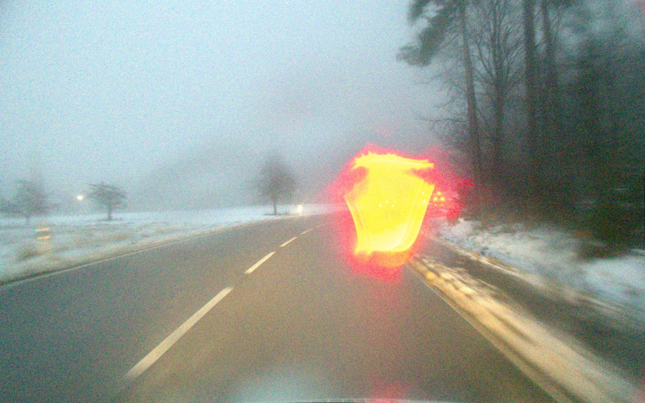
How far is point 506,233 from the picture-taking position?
20.5 m

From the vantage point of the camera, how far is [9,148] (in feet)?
36.4

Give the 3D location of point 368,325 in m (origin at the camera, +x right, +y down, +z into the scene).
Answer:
(0.50, 1.50, 6.71)

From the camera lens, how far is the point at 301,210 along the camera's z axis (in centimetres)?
4815

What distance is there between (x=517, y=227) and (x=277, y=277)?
13239 millimetres

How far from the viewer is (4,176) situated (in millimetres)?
11110

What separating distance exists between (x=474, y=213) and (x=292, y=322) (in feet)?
85.1

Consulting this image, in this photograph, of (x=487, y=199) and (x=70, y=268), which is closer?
(x=70, y=268)

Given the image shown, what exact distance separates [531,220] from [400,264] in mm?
10792

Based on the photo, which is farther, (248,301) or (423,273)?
(423,273)

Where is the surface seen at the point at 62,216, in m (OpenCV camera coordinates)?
(-5.66, 0.36, 11.58)

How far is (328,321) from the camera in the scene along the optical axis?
6.76 metres

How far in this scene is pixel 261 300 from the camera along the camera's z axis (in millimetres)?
8150

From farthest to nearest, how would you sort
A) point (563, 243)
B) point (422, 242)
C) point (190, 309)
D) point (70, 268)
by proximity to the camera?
point (422, 242), point (563, 243), point (70, 268), point (190, 309)

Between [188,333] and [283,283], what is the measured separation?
370 centimetres

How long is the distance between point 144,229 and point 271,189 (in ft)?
112

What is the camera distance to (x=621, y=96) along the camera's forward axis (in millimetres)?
18654

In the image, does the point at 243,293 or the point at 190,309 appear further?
the point at 243,293

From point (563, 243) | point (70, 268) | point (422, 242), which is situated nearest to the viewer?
point (70, 268)

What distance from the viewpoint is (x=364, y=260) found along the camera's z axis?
13.8 m

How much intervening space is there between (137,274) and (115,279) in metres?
0.80

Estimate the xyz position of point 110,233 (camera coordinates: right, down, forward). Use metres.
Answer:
(-8.62, 1.34, 21.47)

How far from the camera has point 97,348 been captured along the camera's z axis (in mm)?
5380
